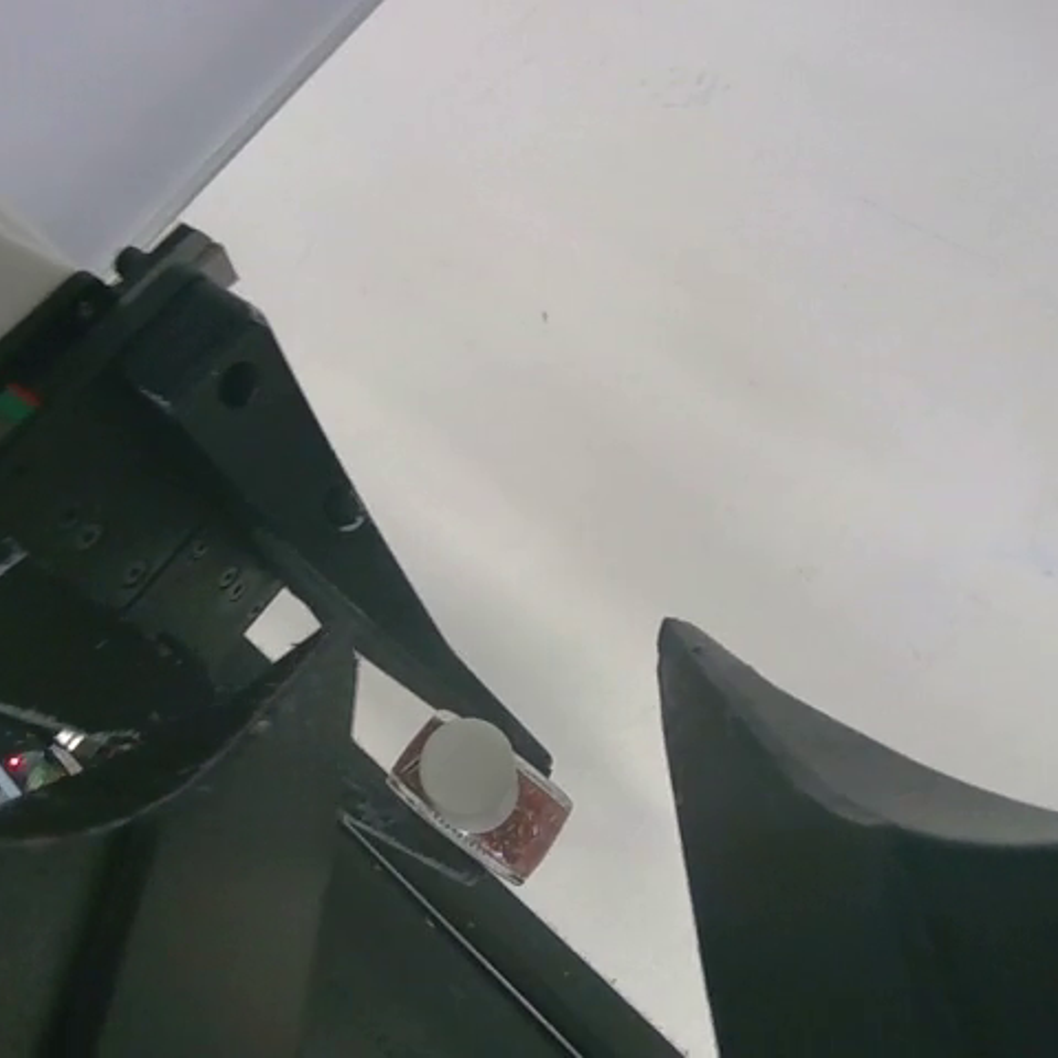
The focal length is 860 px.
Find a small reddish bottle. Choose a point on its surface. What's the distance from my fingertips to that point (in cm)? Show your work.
Where the fingertips would meet: at (505, 642), depth ~ 14.9 cm
Small reddish bottle: at (459, 772), depth ~ 16.3 cm
Forward = object depth - fingertip depth = 16.3 - 14.9 = 1.4 cm
Right of the fingertips ~ -0.9 cm
Down from the fingertips ~ 2.6 cm
Straight-line distance = sqrt(forward**2 + right**2 + down**2) = sqrt(1.4**2 + (-0.9)**2 + 2.6**2) = 3.1 cm
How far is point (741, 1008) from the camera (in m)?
0.096
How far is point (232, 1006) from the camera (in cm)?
8.4
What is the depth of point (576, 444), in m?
0.511
